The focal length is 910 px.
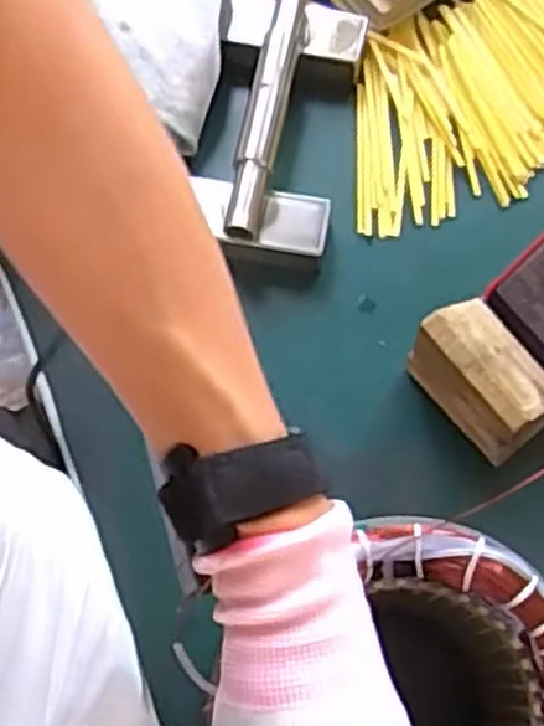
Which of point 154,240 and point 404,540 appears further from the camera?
point 404,540

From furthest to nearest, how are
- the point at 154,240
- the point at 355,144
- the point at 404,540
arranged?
1. the point at 355,144
2. the point at 404,540
3. the point at 154,240

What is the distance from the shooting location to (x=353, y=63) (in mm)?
595

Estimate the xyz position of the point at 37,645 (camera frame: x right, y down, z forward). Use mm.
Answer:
(-105, 128, 409)

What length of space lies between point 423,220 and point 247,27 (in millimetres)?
175

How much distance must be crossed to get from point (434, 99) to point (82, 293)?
1.257ft

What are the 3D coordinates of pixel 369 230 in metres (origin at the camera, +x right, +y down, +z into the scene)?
(0.063, -0.083, 0.581)

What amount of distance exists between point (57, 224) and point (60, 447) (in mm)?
278

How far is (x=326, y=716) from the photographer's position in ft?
0.92

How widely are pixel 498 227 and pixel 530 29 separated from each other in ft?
0.48

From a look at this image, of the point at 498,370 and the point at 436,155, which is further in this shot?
the point at 436,155

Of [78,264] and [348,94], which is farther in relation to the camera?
[348,94]

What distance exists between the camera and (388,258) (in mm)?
576

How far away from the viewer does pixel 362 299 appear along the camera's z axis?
1.866 feet

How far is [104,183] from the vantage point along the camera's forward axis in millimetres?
277

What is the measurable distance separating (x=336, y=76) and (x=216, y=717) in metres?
0.44

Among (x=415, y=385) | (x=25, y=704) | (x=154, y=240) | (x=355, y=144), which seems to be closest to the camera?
(x=154, y=240)

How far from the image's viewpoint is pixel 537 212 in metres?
0.59

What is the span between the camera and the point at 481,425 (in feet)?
1.65

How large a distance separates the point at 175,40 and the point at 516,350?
0.28 metres

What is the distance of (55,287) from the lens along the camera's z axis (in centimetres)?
30.3

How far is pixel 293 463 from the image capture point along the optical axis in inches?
11.74

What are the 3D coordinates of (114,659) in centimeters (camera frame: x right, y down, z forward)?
(-8.3, 15.7, 47.7)
